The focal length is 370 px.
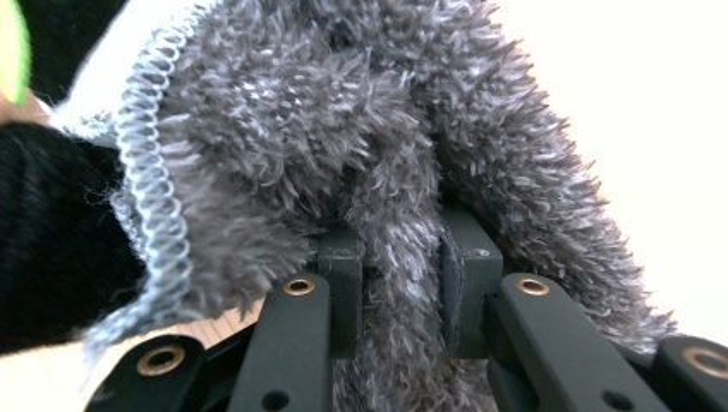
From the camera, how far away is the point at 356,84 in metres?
0.08

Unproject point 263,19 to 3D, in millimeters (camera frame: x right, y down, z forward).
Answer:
(-21, -39, 78)

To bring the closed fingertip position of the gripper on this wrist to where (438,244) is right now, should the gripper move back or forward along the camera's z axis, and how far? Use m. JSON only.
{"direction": "back", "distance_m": 0.028}

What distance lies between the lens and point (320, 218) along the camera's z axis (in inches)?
3.32

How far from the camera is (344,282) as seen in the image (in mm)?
76

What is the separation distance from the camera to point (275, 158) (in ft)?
0.24

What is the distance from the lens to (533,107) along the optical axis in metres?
0.08

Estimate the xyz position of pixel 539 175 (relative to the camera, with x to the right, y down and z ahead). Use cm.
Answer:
(4.0, -0.7, 8.3)

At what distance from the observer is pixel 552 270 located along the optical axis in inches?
3.44

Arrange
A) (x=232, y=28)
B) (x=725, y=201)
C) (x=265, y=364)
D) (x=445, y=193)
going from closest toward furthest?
(x=265, y=364) → (x=232, y=28) → (x=445, y=193) → (x=725, y=201)

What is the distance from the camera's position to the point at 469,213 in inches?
3.62

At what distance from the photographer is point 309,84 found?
0.253ft

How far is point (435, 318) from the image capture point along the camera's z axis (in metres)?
0.08

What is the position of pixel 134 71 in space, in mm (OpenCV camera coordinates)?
(-42, -25, 68)

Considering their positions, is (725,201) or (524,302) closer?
(524,302)

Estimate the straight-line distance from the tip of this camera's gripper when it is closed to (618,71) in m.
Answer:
0.17

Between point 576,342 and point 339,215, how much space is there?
2.06 inches

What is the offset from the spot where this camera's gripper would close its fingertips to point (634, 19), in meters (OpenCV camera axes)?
(0.147, -0.113, 0.100)

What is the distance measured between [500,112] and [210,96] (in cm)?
6.0

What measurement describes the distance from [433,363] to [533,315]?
27 millimetres

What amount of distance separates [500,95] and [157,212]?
0.07 metres

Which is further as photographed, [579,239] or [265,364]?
[579,239]

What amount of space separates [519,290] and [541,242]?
2.1 cm

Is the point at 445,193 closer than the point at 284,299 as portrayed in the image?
No

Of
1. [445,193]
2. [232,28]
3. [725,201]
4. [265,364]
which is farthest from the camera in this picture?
[725,201]

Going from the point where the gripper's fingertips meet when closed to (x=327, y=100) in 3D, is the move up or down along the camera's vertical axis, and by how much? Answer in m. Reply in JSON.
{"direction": "up", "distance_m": 0.028}
